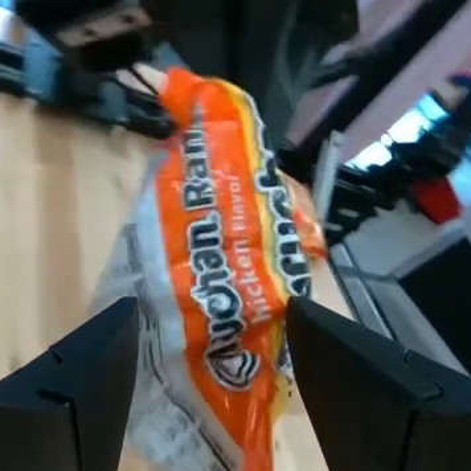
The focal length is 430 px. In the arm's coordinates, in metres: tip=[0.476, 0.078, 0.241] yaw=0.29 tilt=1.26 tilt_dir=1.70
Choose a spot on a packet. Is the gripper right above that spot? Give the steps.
Packet: pixel (217, 240)
Where the gripper would land: (212, 316)
Offset right in the picture ~ -0.006 m
Offset up in the picture ~ 0.011 m
Picture right, in the arm's axes = (cos(yaw), sin(yaw)) = (cos(0.29), sin(0.29)) = (0.958, 0.286)
Picture up, in the arm's axes = (-sin(yaw), cos(yaw)) = (-0.286, 0.958)
Move = offset right * picture right + offset up * picture up = -0.006 * (0.958, 0.286) + 0.011 * (-0.286, 0.958) = (-0.009, 0.009) m
Goal = tip + move = (0.476, 0.078) + (-0.009, 0.009) = (0.467, 0.087) m
Distance to move = sqrt((-0.009)**2 + 0.009**2) = 0.013 m
Lined up (within 0.02 m)? 0.013 < 0.02, so yes
